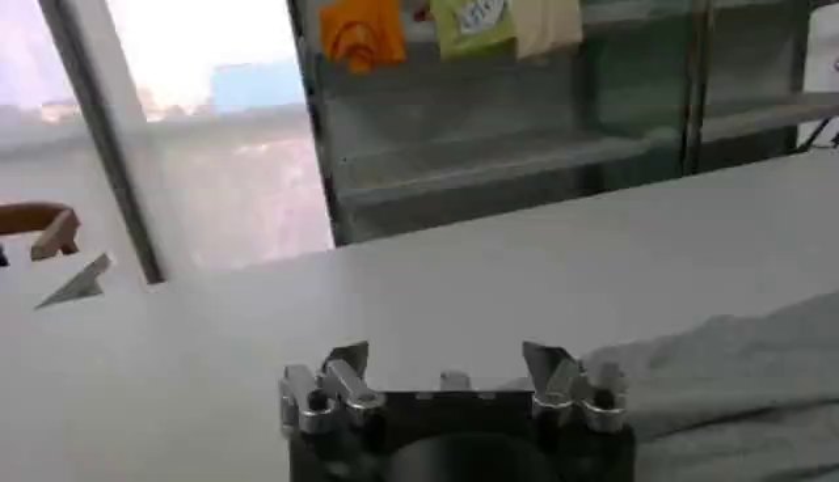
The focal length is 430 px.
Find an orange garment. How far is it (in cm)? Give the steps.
Position in the image: (362, 37)
Opposite edges: (321, 38), (402, 33)
Apparent size = √((402 - 321)² + (38 - 33)²) = 81 px
Real size ≈ 18.4 cm
Distance = focal length × real size / apparent size = 430 × 18.4 / 81 = 97.7 cm
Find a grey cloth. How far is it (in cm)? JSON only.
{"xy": [736, 381], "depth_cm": 25.7}
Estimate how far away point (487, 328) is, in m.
0.35
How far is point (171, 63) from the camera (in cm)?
142.1
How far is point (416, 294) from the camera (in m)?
0.42
